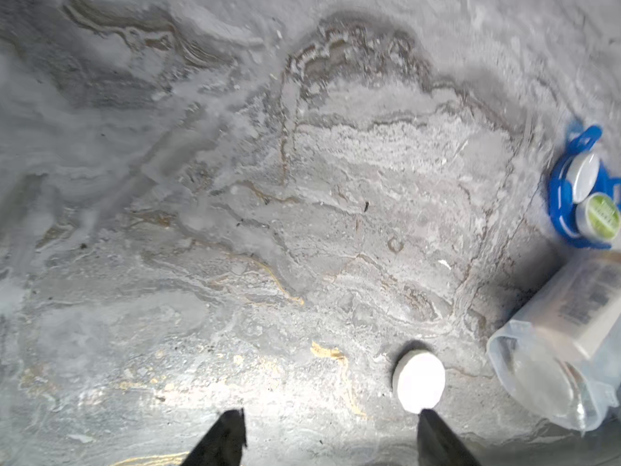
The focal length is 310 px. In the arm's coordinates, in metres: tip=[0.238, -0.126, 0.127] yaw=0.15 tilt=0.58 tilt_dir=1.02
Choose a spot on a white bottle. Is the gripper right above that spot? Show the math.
White bottle: at (590, 303)
Spot straight below the gripper: (261, 329)
Offset right in the image ≈ 0.225 m
Offset up in the image ≈ 0.010 m
Image right, in the arm's axes = (cos(yaw), sin(yaw)) = (cos(0.15), sin(0.15)) = (0.989, 0.149)
Image up, in the arm's axes = (-sin(yaw), cos(yaw)) = (-0.149, 0.989)
Move = offset right · image right + offset up · image up = 0.225 · (0.989, 0.149) + 0.010 · (-0.149, 0.989) = (0.221, 0.043) m
New position = tip + move = (0.238, -0.126) + (0.221, 0.043) = (0.459, -0.083) m
Distance to move = √(0.221² + 0.043²) = 0.225 m
Lined up (within 0.02 m)? 0.225 ≥ 0.02, so no
